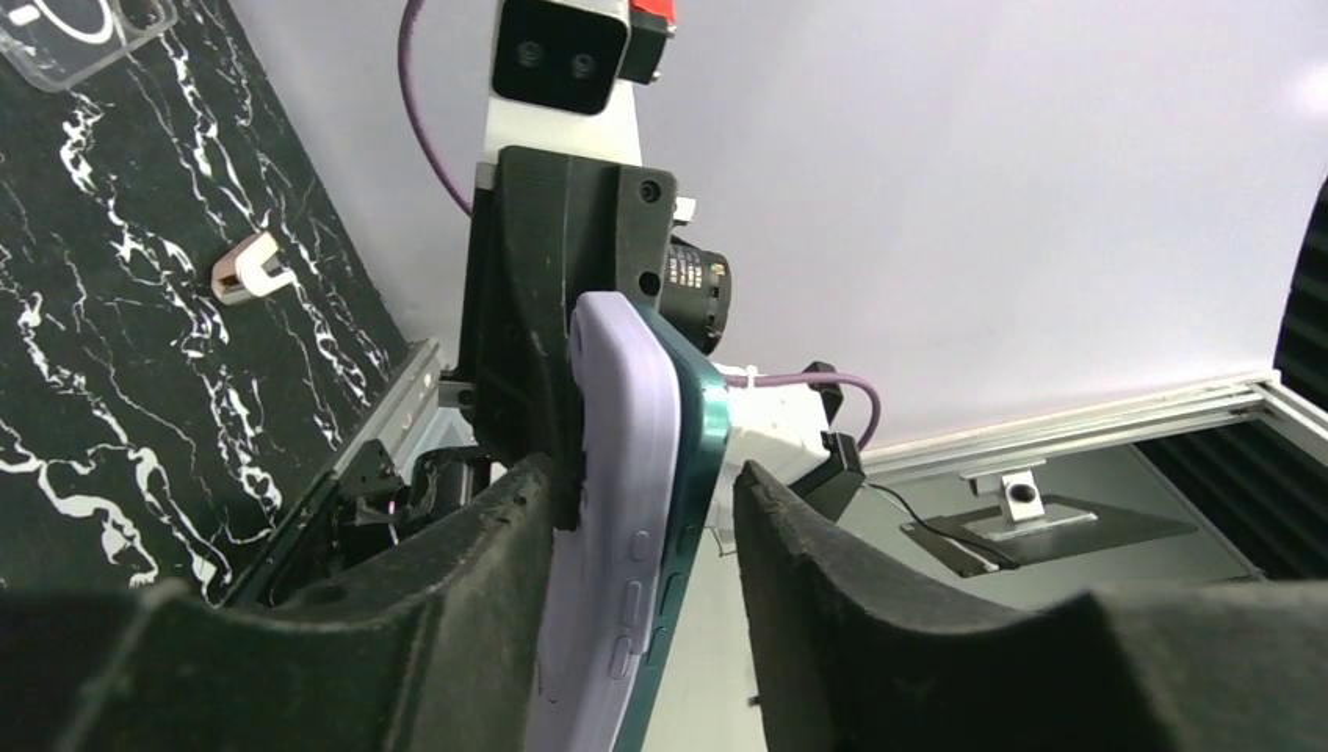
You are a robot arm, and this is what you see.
(1) how far the lilac phone case at pixel column 611, row 552 from the small clip at pixel column 251, row 273
Report lengths in m. Return JSON.
Solution: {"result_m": 0.462}
(2) Out of the lilac phone case and the small clip at pixel column 251, row 273, which is closer in? Return JSON.
Solution: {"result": "lilac phone case"}
(3) I need the width of the small clip at pixel column 251, row 273. Report lengths in m. Return JSON.
Solution: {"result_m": 0.051}
(4) How far does the camera sit from the teal phone in m? Return JSON.
Solution: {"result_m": 0.150}
